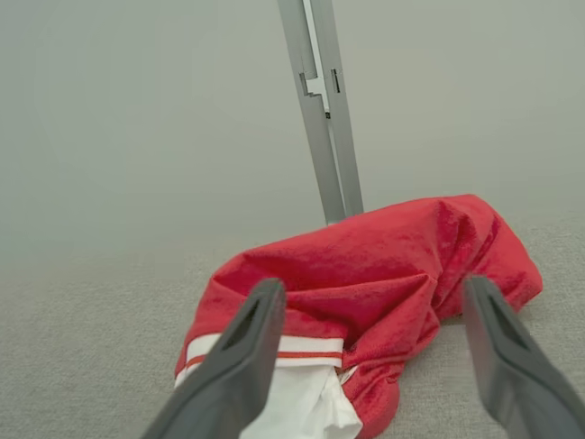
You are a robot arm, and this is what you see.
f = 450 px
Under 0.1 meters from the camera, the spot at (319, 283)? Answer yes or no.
no

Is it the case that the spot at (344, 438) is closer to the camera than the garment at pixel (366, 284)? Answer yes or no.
yes

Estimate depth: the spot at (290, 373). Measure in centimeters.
roughly 23.6 centimeters

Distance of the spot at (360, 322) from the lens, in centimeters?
roughly 25.5 centimeters

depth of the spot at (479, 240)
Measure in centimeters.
roughly 27.0 centimeters

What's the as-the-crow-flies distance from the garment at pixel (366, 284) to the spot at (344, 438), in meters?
roughly 0.083 meters

